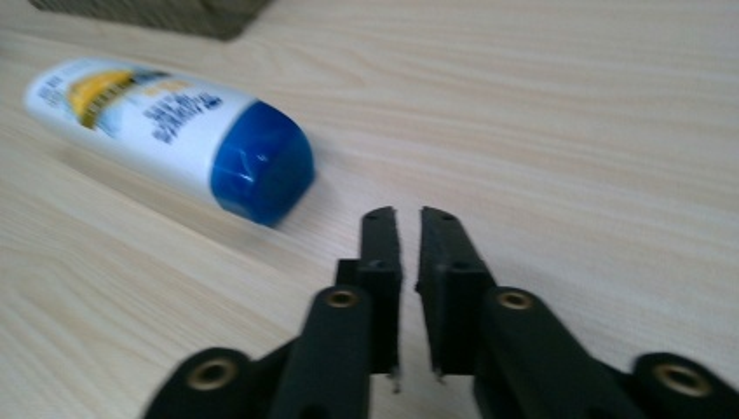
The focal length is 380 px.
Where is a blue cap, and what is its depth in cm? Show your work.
Location: (262, 175)
Endpoints: (233, 212), (293, 122)
Apparent size = sqrt((293 - 233)^2 + (212 - 122)^2) = 108 px
True size: about 4.4 cm
Depth = focal length * true size / apparent size = 380 * 4.4 / 108 = 15.5 cm
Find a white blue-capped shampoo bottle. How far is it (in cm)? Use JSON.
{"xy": [189, 131], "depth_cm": 15.5}
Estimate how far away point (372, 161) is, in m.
0.177
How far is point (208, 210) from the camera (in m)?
0.179
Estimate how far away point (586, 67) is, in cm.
18.7
